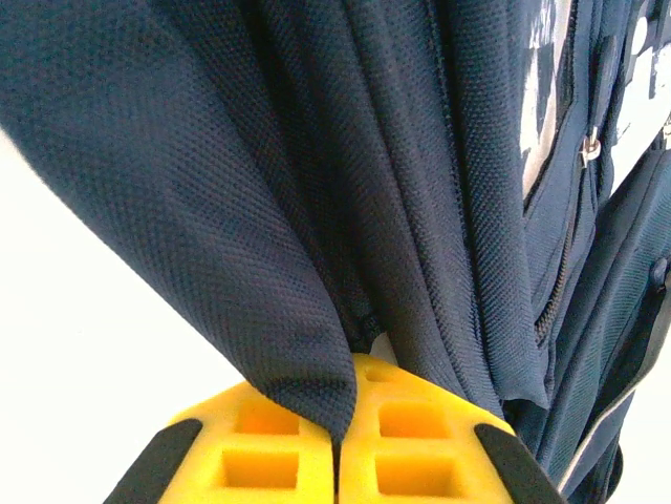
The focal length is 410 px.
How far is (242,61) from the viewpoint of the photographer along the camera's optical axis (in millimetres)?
71

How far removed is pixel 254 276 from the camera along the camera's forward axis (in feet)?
0.21

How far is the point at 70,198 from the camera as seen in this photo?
56mm

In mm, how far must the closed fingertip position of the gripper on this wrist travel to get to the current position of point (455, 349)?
31

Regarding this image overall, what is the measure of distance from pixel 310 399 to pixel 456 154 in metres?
0.07

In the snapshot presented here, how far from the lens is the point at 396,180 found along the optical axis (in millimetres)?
81

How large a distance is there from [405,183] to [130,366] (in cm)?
10.0

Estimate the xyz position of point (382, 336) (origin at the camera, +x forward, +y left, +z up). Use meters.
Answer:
(0.097, -0.012, -0.020)

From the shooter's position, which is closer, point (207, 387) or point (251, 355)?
point (251, 355)

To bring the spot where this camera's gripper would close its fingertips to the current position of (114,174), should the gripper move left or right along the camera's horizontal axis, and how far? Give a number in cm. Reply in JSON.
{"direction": "left", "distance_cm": 3.1}

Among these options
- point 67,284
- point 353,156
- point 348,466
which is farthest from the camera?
point 67,284

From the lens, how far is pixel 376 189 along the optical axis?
0.08 m

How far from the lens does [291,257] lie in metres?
0.07

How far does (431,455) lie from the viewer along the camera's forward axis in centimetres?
5.8

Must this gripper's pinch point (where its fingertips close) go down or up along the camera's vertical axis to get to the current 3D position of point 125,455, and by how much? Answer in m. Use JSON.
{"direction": "down", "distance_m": 0.035}

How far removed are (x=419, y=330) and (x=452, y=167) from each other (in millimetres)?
39

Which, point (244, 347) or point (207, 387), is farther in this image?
point (207, 387)

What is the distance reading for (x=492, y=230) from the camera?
0.332ft

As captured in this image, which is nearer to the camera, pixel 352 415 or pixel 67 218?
pixel 352 415

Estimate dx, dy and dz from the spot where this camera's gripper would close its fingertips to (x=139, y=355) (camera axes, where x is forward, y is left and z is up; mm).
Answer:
(29, 60, -2)

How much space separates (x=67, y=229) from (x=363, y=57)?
0.280 ft

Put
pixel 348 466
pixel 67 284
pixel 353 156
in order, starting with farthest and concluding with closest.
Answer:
pixel 67 284 → pixel 353 156 → pixel 348 466

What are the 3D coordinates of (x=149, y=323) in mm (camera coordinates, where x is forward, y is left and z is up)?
(124, 56, -22)

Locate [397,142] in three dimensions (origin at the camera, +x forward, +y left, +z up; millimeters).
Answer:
(79, -13, 21)

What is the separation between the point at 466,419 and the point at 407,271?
3.2 cm

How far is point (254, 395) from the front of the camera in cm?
7.2
